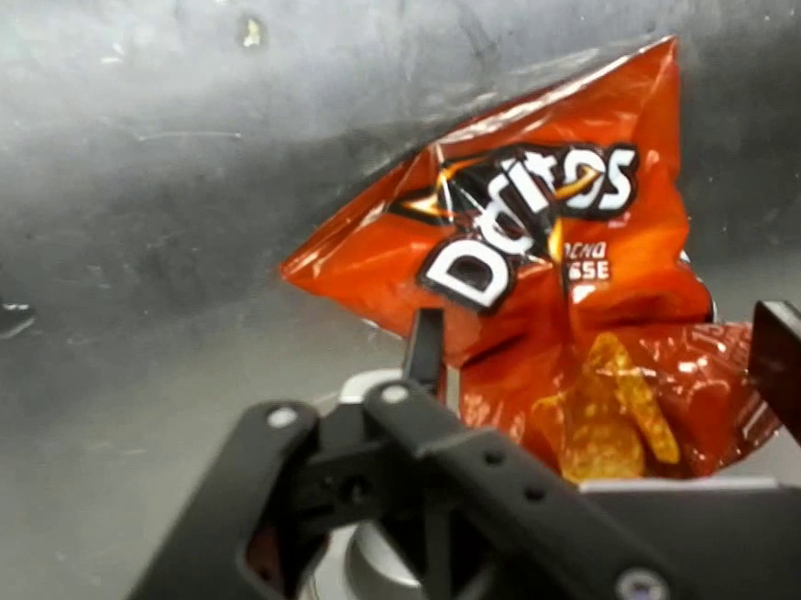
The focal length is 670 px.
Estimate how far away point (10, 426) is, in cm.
21.5
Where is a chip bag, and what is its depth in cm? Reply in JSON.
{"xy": [521, 230], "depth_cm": 17.9}
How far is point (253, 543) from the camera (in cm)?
8.5
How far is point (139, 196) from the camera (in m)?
0.197
